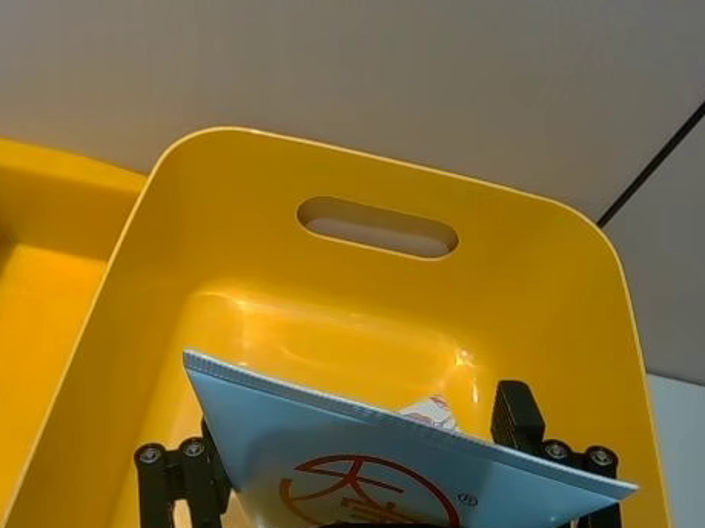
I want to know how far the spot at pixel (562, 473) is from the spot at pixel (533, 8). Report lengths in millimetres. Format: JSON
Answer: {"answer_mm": 158}
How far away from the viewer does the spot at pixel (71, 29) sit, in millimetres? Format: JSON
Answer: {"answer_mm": 235}
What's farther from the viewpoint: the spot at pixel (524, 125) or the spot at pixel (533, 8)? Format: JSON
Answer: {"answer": "spot at pixel (524, 125)"}
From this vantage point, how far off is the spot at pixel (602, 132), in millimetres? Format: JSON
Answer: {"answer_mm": 243}
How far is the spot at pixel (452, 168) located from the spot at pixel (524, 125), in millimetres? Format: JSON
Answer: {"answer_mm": 37}
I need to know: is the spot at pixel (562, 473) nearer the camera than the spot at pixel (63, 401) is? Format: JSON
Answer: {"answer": true}
